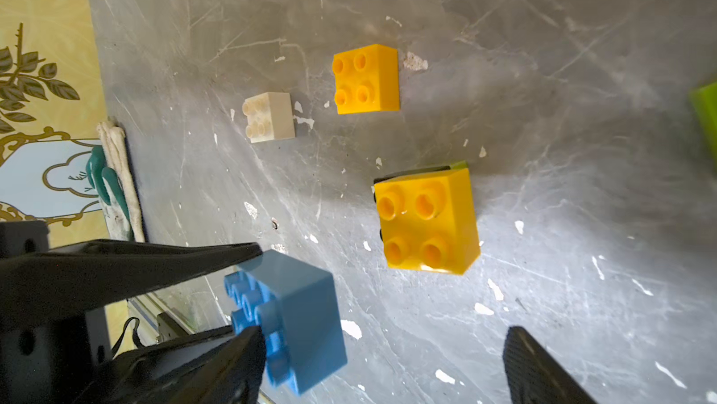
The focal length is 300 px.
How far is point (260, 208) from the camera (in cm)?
27.8
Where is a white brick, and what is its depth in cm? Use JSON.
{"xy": [268, 117], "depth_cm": 21.9}
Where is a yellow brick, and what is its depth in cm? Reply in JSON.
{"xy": [366, 80], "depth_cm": 16.2}
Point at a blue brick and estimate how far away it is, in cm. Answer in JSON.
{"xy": [297, 318], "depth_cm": 9.5}
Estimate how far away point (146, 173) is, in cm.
45.4
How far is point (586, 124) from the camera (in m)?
0.12
